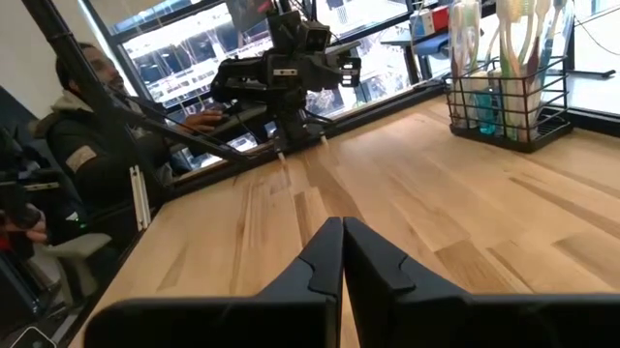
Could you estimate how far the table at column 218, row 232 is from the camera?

Roughly 520 millimetres.

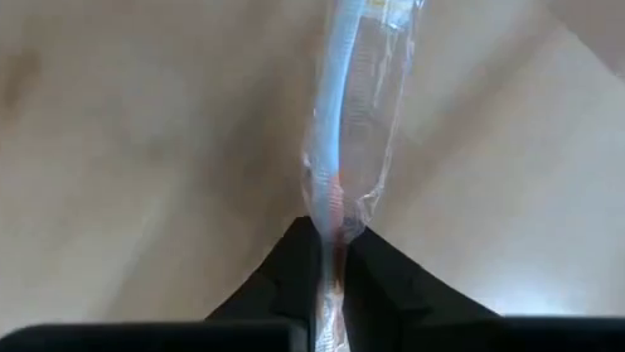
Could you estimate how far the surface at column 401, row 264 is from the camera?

Roughly 78 millimetres.

